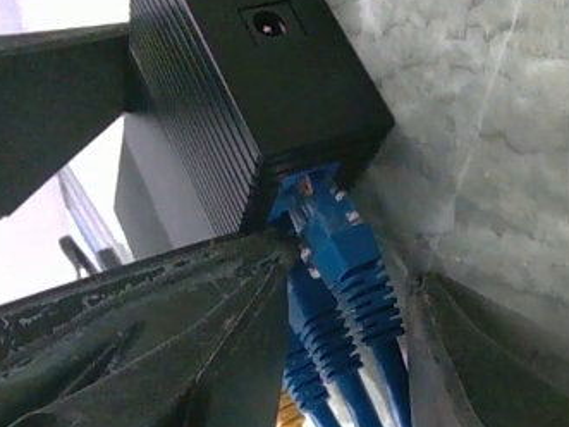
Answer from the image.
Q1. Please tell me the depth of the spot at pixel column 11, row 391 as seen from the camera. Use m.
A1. ~0.136 m

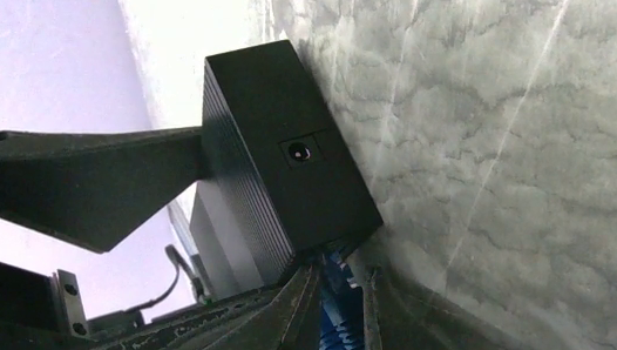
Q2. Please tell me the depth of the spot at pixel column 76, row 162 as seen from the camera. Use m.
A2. ~0.194 m

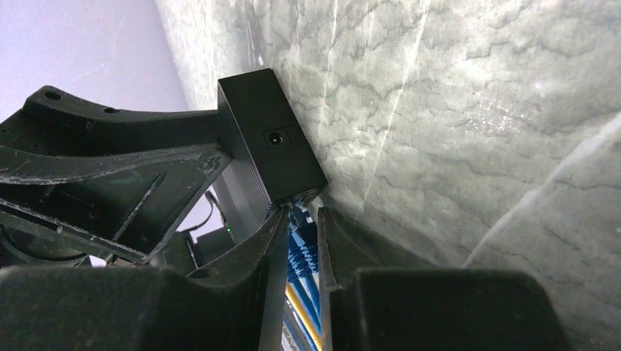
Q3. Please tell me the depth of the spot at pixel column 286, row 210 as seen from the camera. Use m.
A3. ~0.134 m

